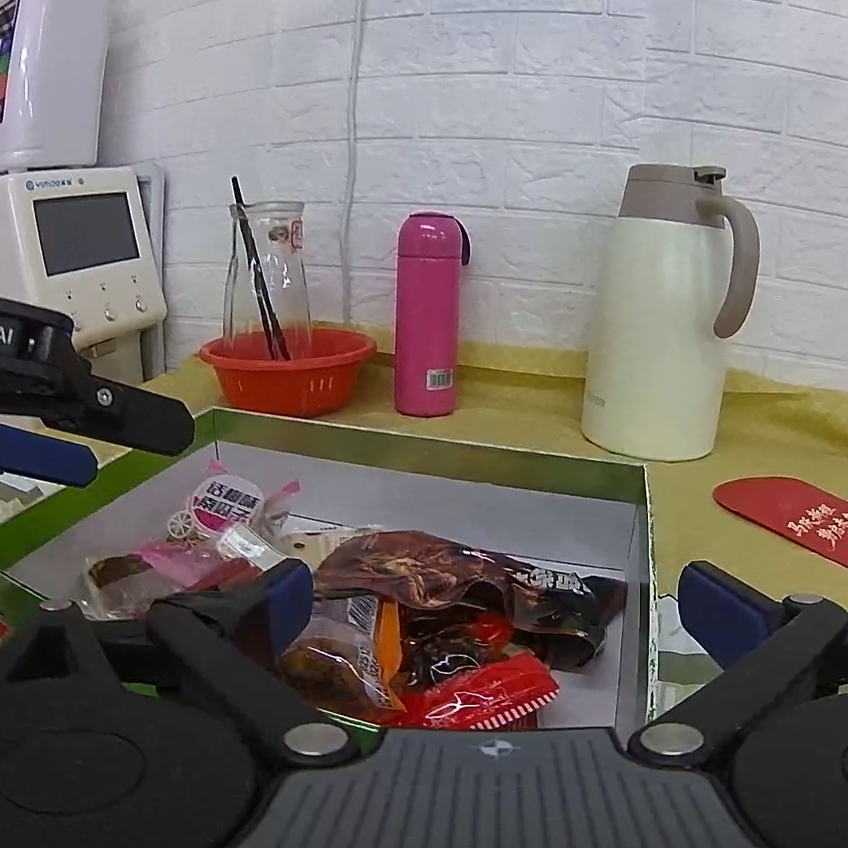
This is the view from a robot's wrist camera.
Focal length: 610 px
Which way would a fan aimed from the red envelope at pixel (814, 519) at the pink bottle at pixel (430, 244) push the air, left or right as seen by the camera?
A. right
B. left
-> B. left
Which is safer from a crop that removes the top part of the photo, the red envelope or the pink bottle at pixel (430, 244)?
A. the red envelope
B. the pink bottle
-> A. the red envelope
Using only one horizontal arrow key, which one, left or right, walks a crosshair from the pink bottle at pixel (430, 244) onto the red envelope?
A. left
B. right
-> B. right
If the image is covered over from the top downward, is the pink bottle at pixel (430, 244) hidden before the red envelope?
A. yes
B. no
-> A. yes
